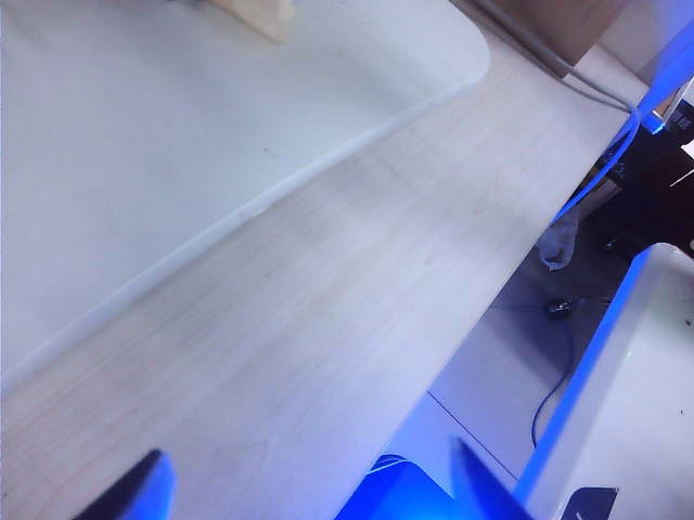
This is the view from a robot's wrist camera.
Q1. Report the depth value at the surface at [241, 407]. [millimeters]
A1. approximately 280 mm

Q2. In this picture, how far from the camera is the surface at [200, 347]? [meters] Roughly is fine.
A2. approximately 0.29 m

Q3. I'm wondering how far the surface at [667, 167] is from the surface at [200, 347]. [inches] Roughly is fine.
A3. approximately 57 in

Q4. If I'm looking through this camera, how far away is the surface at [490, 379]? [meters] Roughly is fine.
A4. approximately 1.20 m

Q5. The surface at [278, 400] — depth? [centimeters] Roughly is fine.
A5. approximately 29 cm

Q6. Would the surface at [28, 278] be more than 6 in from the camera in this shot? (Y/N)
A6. Y

